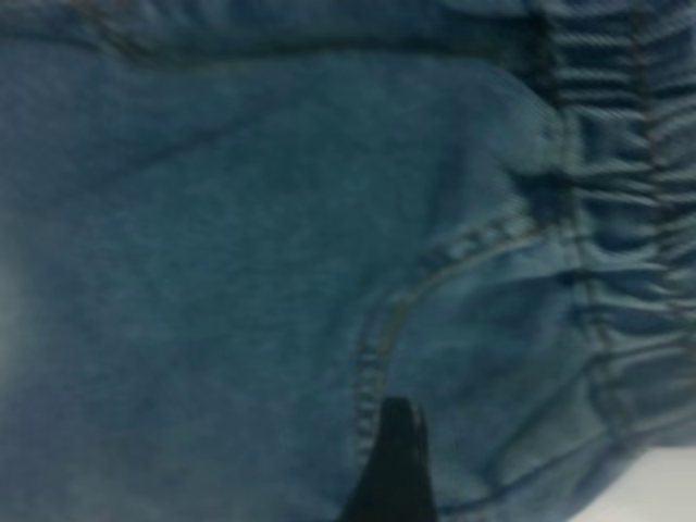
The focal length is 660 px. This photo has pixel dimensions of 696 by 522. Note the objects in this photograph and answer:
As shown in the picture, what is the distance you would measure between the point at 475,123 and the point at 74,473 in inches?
7.41

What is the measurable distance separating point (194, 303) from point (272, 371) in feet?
0.117

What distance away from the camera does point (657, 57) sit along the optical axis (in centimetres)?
17.0

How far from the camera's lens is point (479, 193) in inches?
7.39

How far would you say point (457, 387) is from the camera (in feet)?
0.658

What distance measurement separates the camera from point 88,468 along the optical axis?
0.243 meters

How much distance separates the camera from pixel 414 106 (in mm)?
190

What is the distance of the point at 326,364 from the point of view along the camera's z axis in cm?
21.4

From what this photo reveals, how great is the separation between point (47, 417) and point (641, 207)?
0.697 feet

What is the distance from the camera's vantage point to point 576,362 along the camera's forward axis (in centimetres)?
18.7

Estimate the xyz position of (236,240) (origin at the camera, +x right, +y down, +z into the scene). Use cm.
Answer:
(-3.5, -0.9, 21.8)

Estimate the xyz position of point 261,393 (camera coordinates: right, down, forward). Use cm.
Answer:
(-2.7, 4.2, 22.1)

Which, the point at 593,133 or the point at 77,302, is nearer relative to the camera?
the point at 593,133

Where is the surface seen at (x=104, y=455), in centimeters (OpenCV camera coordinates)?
(-8.6, 6.8, 24.1)

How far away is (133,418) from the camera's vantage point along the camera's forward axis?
236 millimetres

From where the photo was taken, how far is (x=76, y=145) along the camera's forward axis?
0.754ft

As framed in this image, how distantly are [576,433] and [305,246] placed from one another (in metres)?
0.098

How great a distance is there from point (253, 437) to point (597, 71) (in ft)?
0.503

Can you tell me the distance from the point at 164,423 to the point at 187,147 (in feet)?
0.315
